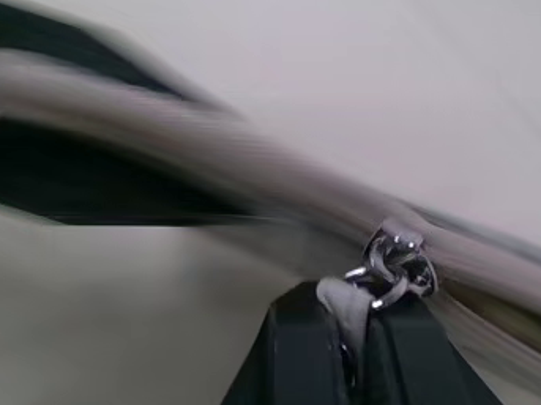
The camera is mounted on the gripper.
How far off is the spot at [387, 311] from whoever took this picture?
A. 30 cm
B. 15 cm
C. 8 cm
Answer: C.
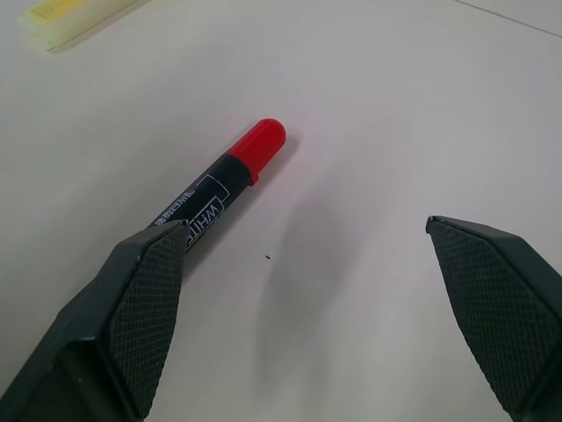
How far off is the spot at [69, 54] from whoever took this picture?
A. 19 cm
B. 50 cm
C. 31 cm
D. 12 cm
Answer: A.
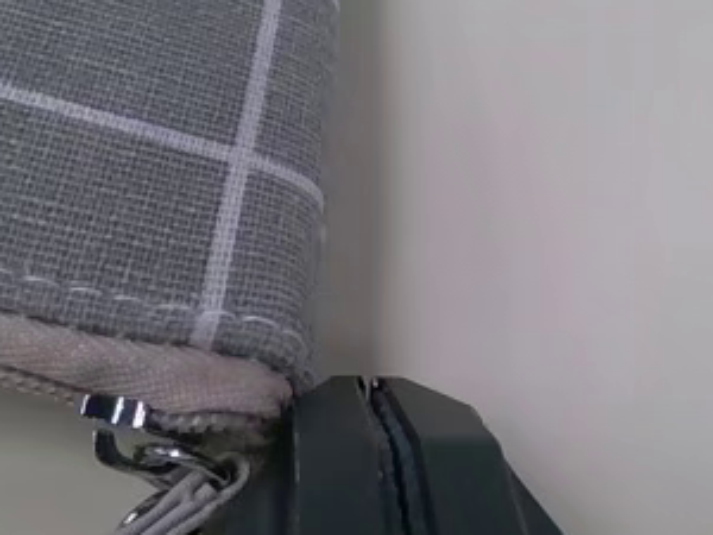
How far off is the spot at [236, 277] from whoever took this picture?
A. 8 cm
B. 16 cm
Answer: A.
